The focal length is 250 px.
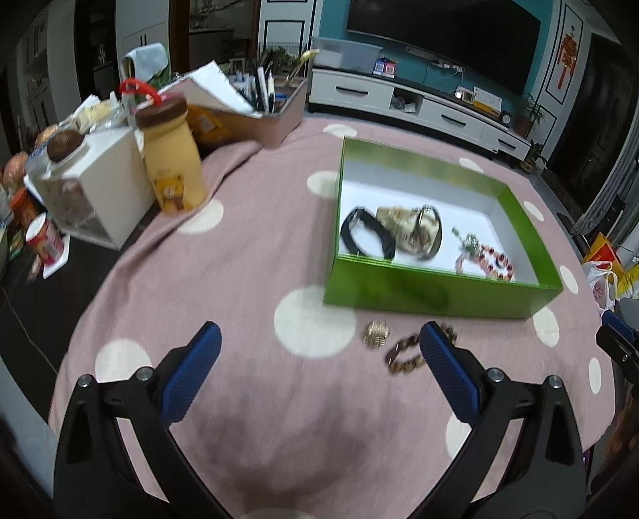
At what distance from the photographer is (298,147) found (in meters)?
0.40

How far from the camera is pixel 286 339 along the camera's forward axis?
0.20 metres

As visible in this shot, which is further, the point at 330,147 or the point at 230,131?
the point at 330,147

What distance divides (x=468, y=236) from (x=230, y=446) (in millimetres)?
353

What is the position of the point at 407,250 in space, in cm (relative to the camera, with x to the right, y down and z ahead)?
(10.0, -0.3, 26.9)

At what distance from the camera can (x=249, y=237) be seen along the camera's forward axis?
26.3cm

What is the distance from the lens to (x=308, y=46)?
4.687 feet

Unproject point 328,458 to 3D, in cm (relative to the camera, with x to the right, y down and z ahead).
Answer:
(0.6, 15.4, 13.6)

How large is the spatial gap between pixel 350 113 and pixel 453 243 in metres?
1.73

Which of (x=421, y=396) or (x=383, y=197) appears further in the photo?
(x=383, y=197)

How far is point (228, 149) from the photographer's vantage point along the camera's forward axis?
0.34 metres

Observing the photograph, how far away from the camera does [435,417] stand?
0.525 ft

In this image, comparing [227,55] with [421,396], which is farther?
[227,55]

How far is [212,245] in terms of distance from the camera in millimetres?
250

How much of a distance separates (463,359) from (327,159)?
0.37 meters

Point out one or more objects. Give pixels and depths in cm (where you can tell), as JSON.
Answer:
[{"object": "brown chain bracelet", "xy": [403, 357]}, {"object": "black watch", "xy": [365, 237], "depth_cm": 28.1}, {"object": "green box", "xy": [439, 289], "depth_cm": 18.4}, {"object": "yellow bottle", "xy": [171, 159], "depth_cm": 22.0}, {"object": "white box", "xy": [96, 187]}]

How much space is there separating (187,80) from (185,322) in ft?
0.95

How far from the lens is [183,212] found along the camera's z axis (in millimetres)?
270
